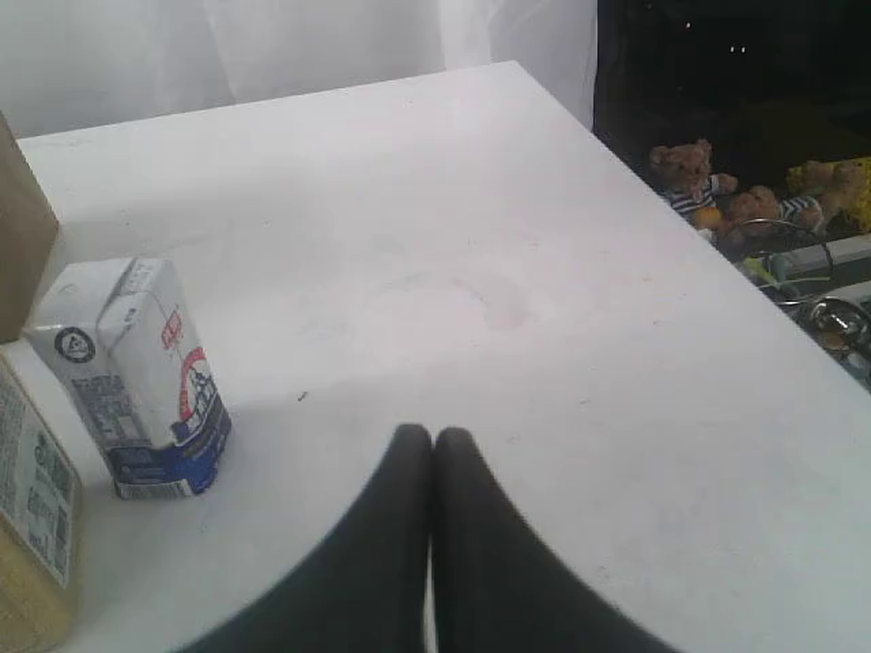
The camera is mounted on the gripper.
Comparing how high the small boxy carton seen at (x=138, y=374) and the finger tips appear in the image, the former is higher.
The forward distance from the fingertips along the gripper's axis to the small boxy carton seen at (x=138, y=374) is 13.7 cm.
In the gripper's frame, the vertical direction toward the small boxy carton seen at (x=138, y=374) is down.
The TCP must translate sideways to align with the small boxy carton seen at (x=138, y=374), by 11.4 cm to the left.
